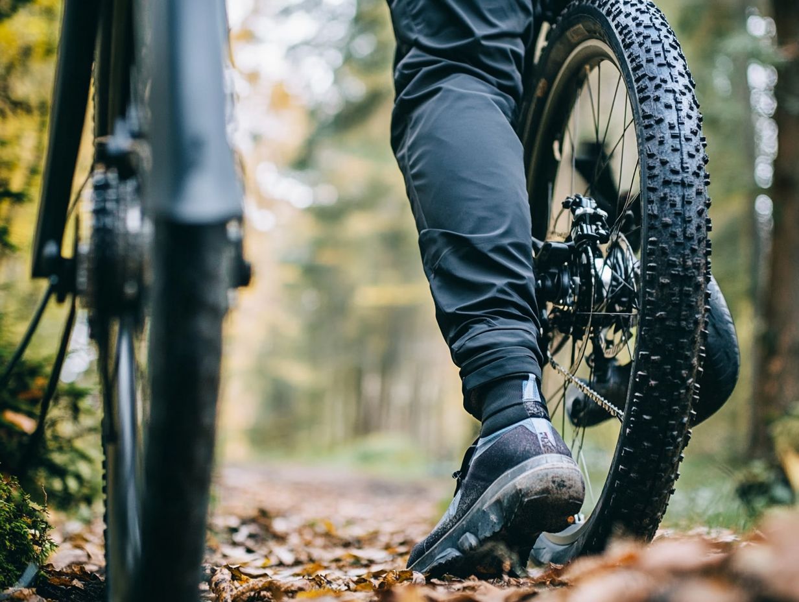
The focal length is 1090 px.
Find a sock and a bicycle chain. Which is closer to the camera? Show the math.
Sock: at (510, 402), depth ≈ 122.4 cm
Bicycle chain: at (588, 391), depth ≈ 136.1 cm
Comparison: 122.4 < 136.1
Answer: sock
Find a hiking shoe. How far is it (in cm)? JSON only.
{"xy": [503, 503], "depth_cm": 119.1}
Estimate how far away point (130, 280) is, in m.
1.056
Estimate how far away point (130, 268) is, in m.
1.045
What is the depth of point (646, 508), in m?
1.183
